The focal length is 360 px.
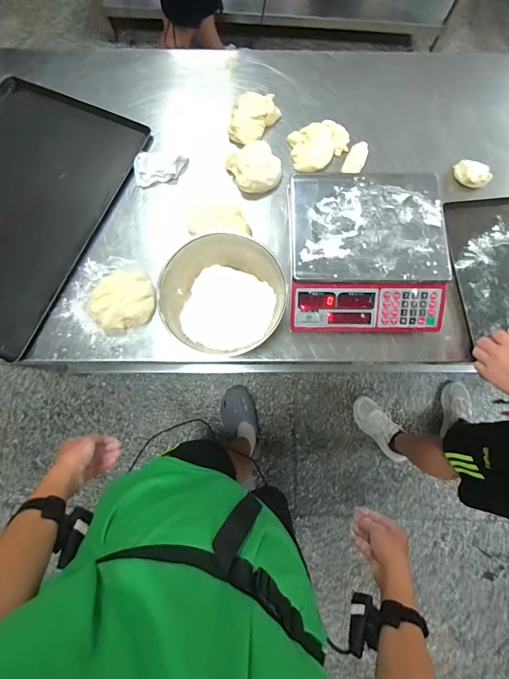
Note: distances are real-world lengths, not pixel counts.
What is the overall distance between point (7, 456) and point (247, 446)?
0.884 meters

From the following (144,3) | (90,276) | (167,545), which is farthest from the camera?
(144,3)

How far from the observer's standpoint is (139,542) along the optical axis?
0.453 m

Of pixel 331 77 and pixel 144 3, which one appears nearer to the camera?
pixel 331 77

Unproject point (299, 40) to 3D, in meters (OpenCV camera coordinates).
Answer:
(0.226, -1.505, 1.674)

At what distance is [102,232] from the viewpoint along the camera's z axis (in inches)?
30.11

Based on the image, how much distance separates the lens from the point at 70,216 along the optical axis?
0.794 metres

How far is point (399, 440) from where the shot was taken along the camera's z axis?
131.3cm

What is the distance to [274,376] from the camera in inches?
57.36

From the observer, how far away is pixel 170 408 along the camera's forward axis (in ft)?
4.703

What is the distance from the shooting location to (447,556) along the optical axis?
1.371m

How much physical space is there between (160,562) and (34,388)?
4.060 ft

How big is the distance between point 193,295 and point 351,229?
0.339 metres

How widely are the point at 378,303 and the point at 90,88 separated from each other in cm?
84.7

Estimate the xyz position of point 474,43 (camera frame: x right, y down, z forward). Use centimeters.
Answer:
(104.4, -140.5, 157.8)

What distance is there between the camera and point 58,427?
4.590ft

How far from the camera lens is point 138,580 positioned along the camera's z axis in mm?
398

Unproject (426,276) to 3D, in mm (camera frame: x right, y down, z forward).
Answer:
(315, -118, 656)

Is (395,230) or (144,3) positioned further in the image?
(144,3)

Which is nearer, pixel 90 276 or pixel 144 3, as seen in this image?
pixel 90 276

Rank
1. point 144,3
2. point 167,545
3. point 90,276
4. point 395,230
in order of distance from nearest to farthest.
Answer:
point 167,545
point 395,230
point 90,276
point 144,3

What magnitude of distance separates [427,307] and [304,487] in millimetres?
946

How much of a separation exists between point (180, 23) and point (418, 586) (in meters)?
2.129
